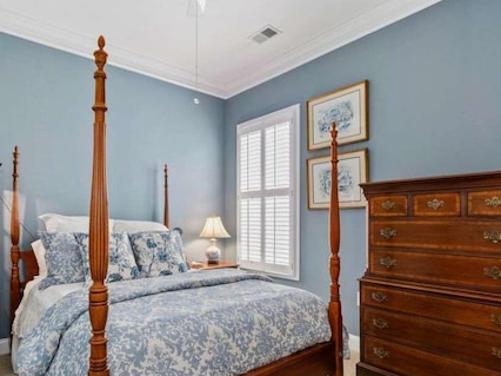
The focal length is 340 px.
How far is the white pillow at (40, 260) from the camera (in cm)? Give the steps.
Endpoints: (36, 240), (45, 276)
Real span: about 32.1 cm
Apparent span = sqrt((45 - 36)^2 + (276 - 240)^2) = 37 px
Depth = focal length * real span / apparent span = 340 * 32.1 / 37 = 295.0 cm
